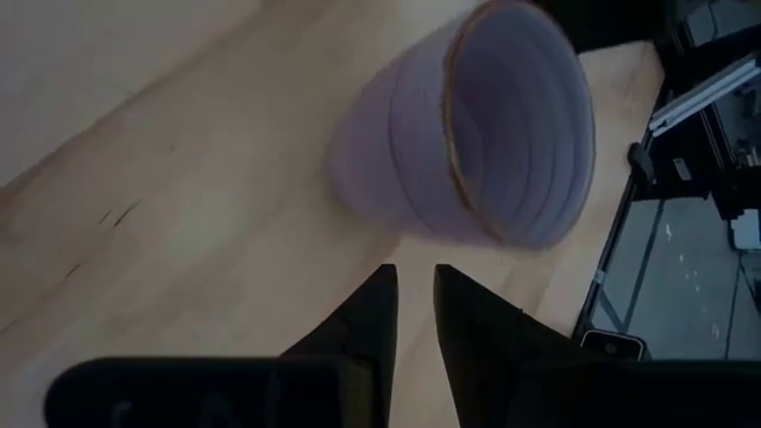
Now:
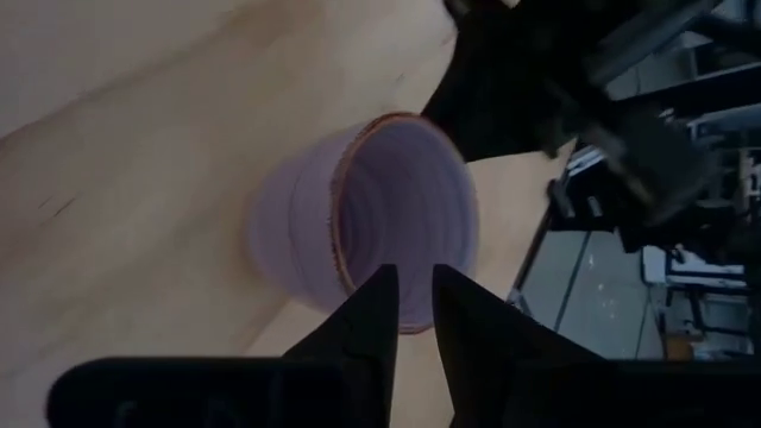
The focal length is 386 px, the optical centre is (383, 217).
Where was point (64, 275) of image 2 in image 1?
[130, 287]
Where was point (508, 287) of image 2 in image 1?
[594, 268]
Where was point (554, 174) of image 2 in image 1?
[634, 136]
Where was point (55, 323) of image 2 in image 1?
[126, 338]
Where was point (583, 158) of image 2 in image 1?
[668, 115]
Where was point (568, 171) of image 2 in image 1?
[651, 132]
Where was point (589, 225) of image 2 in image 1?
[676, 191]
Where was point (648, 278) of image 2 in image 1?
[739, 245]
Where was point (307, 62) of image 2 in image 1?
[356, 35]
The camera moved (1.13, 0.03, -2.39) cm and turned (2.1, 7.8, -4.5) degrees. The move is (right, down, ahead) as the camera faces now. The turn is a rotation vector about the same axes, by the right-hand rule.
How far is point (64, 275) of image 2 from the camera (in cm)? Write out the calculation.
Match in image 1: (130, 287)
Lens distortion: small
Corrected for the turn = (130, 287) rotated by (-2.1, -7.8, 4.5) degrees = (39, 286)
Disparity in x = 39 - 64 = -25 px
Pixels from centre = 39 - 383 = -344 px
Depth = (focal length · move right - pixels from centre · move ahead) / disparity = (386 · 1.13 - (-344) · (-2.39)) / (-25) = (436.18 - 822.16) / (-25) = -385.98 / (-25) = 15.4 cm
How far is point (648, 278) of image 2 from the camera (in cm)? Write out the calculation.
Match in image 1: (739, 245)
Lens distortion: small
Corrected for the turn = (739, 245) rotated by (-2.1, -7.8, 4.5) degrees = (650, 279)
Disparity in x = 650 - 648 = 2 px, too small to triangulate
Depth ≈ 380.2 cm
